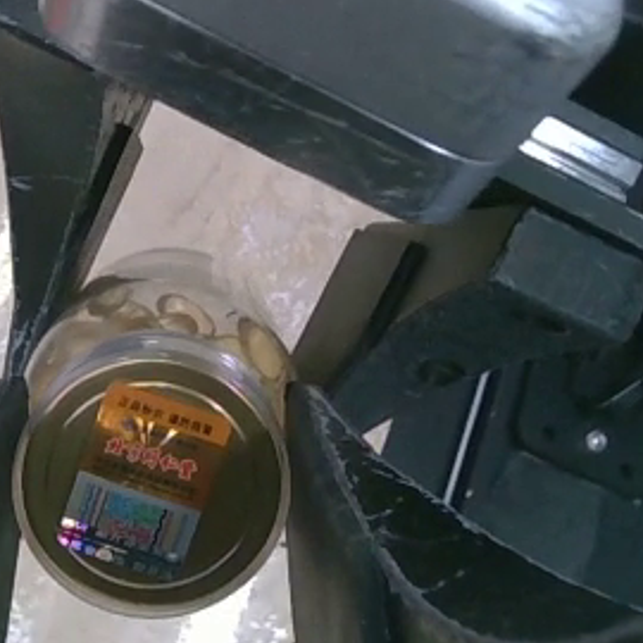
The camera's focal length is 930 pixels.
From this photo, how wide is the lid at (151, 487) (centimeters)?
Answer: About 3.9 cm.
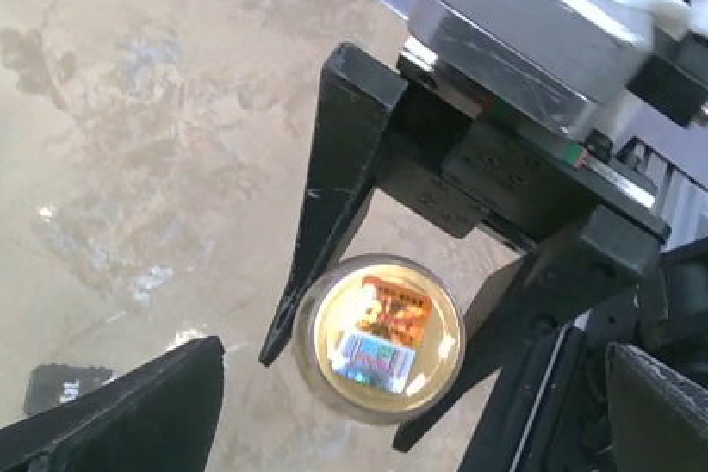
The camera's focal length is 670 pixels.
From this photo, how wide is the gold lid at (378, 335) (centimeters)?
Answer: About 4.2 cm.
